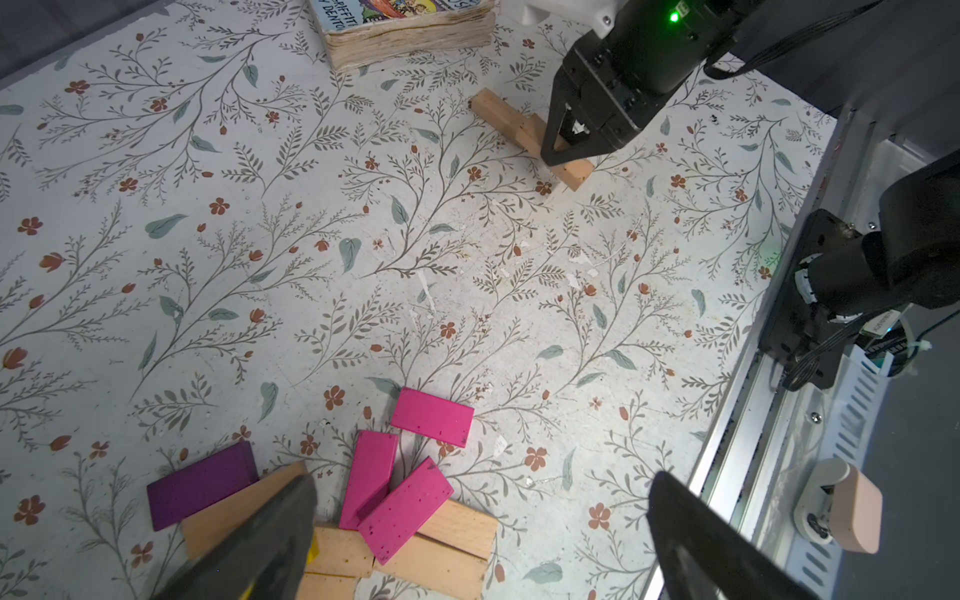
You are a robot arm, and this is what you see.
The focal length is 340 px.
how far do my fingers have to go to hit the tan bar near (243, 506), each way
A rough figure will do.
Answer:
left: 160 mm, down: 132 mm, forward: 82 mm
Could you tell me how far to the left or right the purple block near (203, 483) is from the fingers? A rough figure will do.
Answer:
left: 187 mm
